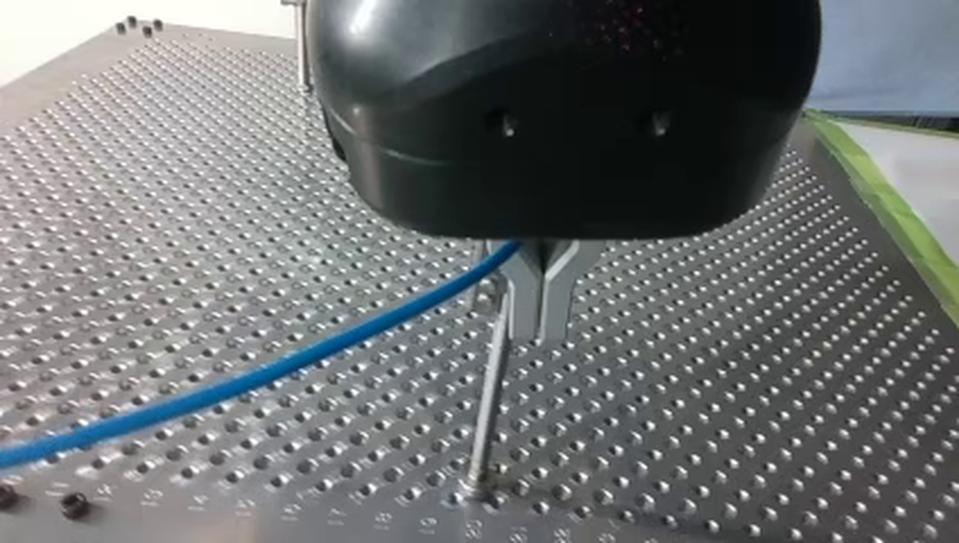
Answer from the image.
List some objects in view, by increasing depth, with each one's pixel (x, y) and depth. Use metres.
- black screw: [73, 505], 0.284 m
- black screw: [7, 496], 0.285 m
- metal rod: [473, 480], 0.317 m

